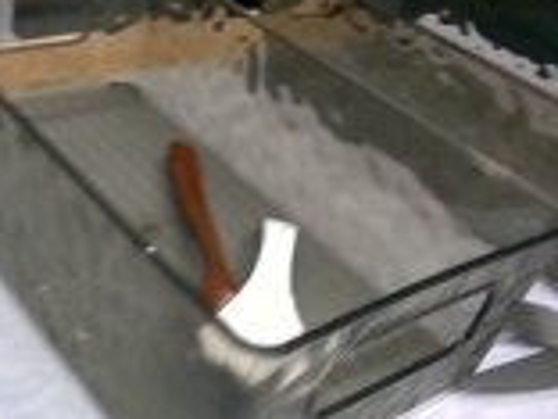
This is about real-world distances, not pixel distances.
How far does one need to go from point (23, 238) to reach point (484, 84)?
0.238m

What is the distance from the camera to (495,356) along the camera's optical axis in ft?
1.131

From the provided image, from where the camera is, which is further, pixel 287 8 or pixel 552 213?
pixel 287 8

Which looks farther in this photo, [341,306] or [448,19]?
[448,19]

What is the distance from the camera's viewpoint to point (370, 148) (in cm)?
34.8

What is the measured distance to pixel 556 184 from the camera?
39.0cm

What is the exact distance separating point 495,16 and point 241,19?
9.27 inches

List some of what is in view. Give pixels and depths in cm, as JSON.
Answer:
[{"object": "brown spoon", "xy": [198, 213], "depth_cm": 34.9}, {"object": "white spoon", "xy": [259, 306], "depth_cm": 29.5}]

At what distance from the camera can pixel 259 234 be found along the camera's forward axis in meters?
0.368

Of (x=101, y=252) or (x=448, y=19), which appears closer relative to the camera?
(x=101, y=252)

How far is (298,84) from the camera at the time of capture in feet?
1.207

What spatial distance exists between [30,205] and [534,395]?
213 mm

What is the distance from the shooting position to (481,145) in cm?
41.1

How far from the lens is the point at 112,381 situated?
0.244 meters

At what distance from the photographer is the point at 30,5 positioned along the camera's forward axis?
15.70 inches

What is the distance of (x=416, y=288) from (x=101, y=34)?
10.40 inches

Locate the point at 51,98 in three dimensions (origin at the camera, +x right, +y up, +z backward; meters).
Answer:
(-0.125, 0.062, -0.420)

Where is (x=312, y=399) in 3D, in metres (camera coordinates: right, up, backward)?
(0.009, -0.055, -0.227)
